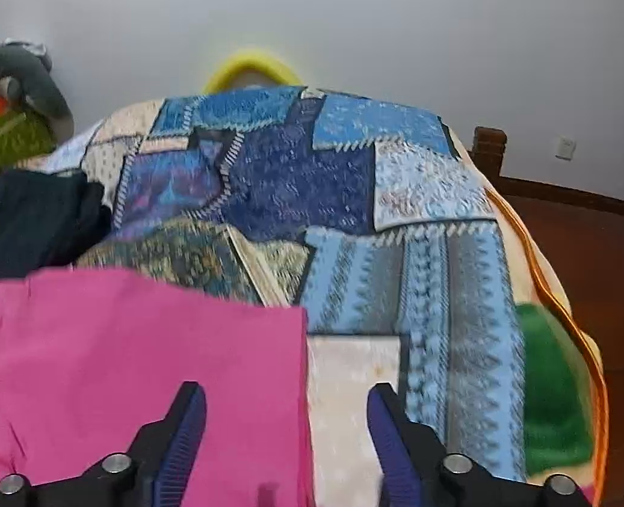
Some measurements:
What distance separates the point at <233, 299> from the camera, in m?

Approx. 0.304 m

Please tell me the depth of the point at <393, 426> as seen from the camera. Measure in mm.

Approx. 87 mm

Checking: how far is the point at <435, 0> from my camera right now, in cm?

Approx. 98.7 cm

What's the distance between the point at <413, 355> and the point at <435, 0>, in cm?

Approx. 124.1 cm

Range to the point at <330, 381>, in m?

Approx. 0.242 m

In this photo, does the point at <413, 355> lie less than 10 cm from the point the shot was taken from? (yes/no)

No

